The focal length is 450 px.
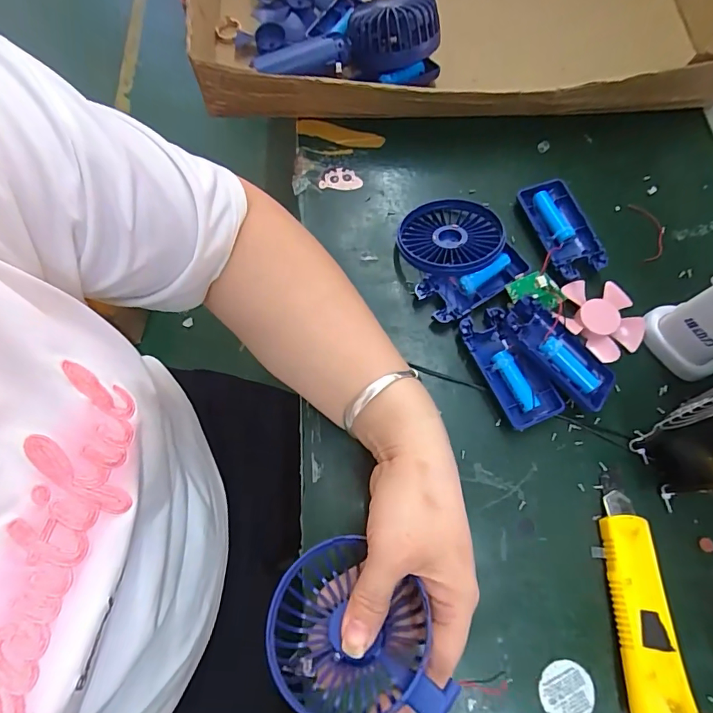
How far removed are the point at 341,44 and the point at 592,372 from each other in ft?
1.16

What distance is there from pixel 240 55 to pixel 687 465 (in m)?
0.53

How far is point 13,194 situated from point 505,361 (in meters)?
0.31

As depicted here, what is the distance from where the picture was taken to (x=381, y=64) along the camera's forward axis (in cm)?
41.8

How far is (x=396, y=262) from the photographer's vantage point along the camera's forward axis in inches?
15.27

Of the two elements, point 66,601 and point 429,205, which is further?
point 429,205

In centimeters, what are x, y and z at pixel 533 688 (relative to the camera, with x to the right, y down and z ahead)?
(11.1, 20.8, 27.9)

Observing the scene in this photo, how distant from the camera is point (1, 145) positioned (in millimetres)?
179

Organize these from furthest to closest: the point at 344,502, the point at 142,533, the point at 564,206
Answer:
1. the point at 564,206
2. the point at 344,502
3. the point at 142,533

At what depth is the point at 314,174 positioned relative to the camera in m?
0.41

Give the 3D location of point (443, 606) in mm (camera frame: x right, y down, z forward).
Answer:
(47, 134, 240)

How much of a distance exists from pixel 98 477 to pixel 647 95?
0.54 m

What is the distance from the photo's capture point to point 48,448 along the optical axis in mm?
205

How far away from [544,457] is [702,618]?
0.14m

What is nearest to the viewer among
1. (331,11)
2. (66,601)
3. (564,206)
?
(66,601)

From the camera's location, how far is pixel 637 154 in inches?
16.82

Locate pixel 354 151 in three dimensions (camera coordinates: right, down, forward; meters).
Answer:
(-0.002, -0.194, 0.421)

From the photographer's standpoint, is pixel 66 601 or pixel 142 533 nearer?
pixel 66 601

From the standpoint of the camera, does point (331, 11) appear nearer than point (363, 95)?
No

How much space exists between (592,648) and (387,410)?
20.4 cm

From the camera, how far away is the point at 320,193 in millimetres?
405

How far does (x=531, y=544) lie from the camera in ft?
1.02

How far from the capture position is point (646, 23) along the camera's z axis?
2.022ft
